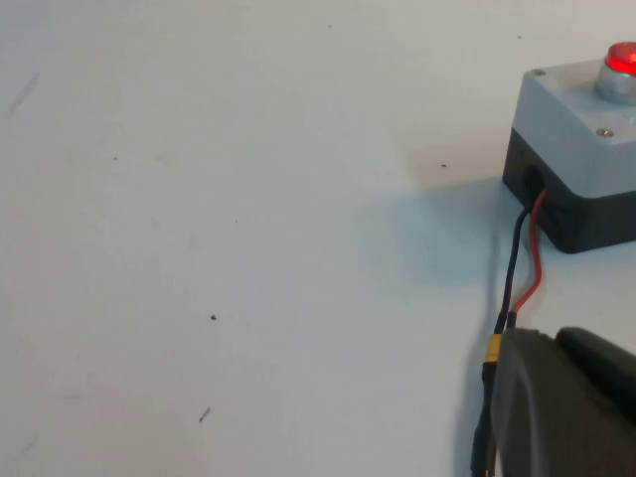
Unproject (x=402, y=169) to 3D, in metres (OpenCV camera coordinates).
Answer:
(0.056, -0.048, 0.371)

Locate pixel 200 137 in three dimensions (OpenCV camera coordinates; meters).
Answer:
(-0.077, -0.076, 0.419)

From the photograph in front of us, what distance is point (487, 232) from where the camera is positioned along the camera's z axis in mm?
324

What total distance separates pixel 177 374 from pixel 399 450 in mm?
102

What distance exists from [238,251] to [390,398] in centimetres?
12.1

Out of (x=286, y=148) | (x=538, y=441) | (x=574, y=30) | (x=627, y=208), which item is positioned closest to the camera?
(x=538, y=441)

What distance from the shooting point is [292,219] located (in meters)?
0.34

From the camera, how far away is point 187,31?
559mm

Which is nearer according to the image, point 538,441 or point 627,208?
point 538,441

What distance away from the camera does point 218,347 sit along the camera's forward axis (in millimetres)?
278

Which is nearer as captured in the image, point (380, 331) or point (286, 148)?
point (380, 331)

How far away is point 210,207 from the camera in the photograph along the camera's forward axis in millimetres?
358

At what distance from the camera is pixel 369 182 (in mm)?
364

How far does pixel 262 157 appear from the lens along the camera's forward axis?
393 millimetres

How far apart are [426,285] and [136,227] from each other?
0.17m

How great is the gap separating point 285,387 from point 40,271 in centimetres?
15.7

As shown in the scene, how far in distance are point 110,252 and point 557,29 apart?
15.94 inches

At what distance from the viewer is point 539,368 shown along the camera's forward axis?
0.10 m

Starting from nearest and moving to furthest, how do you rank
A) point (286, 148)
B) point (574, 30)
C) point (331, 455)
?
point (331, 455) → point (286, 148) → point (574, 30)

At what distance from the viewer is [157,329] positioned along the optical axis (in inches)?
11.38

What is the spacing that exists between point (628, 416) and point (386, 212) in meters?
0.26

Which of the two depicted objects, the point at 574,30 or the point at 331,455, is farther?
the point at 574,30

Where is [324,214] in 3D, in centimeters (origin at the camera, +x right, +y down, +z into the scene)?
(0.7, -1.9, 34.5)
